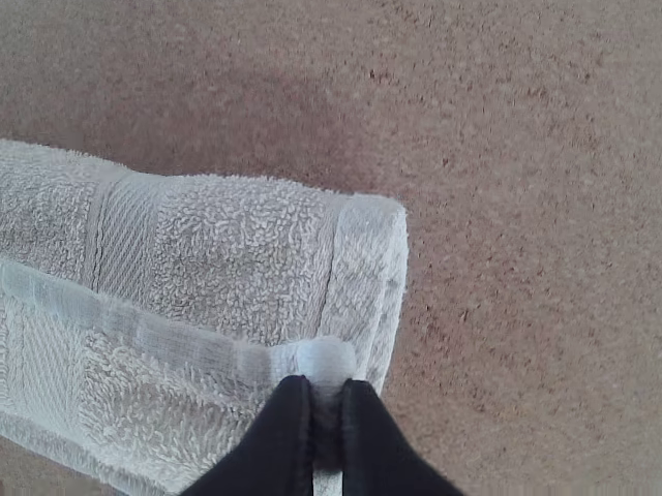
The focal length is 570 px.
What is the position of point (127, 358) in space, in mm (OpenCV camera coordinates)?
(-40, 19, 102)

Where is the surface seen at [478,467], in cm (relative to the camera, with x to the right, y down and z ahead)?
(4.4, 6.6, 16.6)

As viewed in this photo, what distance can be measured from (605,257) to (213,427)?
12.5cm

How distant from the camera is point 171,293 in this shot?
0.106 m

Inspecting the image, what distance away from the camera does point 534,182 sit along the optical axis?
16.3 cm

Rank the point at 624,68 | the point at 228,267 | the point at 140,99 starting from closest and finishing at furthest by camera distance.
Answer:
1. the point at 228,267
2. the point at 624,68
3. the point at 140,99

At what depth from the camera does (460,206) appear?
6.54 inches

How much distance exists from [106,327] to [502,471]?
12.8 centimetres

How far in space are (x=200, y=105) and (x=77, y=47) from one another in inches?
2.59

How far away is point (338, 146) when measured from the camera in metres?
0.171

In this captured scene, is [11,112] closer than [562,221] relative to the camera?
No

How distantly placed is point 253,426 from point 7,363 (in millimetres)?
71

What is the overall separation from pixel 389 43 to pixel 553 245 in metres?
0.081

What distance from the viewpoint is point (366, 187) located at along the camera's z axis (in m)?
0.170

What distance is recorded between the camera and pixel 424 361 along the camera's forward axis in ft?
0.552

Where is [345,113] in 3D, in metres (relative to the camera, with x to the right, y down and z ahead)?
(0.002, -0.045, 0.171)

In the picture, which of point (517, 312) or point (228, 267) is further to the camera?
point (517, 312)

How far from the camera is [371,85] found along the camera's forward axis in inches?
6.67

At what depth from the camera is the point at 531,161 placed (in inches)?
6.41

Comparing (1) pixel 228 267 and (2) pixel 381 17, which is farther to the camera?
(2) pixel 381 17

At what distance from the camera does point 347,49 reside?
17.0 cm

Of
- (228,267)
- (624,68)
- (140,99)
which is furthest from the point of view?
(140,99)

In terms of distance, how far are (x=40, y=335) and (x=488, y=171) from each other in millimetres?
131
